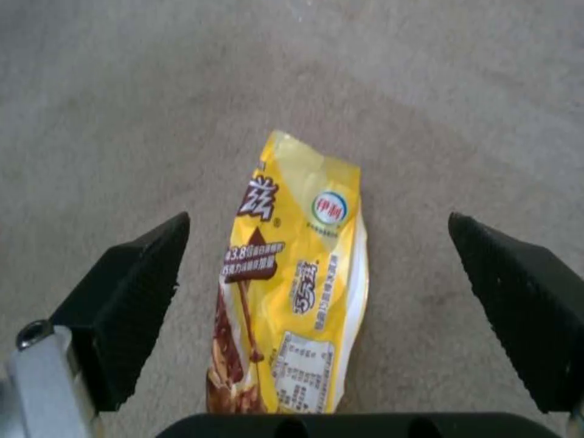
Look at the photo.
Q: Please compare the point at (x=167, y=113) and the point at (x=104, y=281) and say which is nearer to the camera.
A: The point at (x=104, y=281)
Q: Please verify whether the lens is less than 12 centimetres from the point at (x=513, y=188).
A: Nope
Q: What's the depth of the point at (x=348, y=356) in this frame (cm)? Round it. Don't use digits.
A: Sixteen centimetres
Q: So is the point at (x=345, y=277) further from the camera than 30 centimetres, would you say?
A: Nope
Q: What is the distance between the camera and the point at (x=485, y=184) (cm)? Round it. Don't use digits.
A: Twenty centimetres
